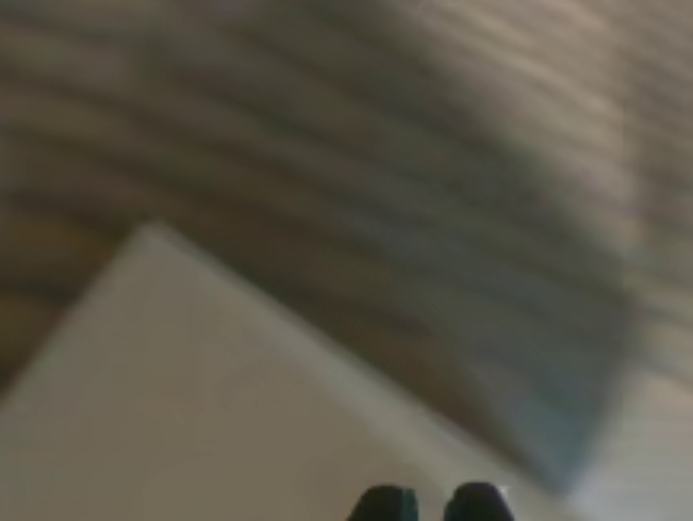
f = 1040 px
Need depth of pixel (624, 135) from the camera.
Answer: 12.2 in.
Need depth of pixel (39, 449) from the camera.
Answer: 8.6 in.
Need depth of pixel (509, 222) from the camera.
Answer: 11.4 in.
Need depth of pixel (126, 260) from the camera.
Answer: 8.6 in.
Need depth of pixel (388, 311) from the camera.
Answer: 10.6 in.
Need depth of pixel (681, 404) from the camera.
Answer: 14.9 in.
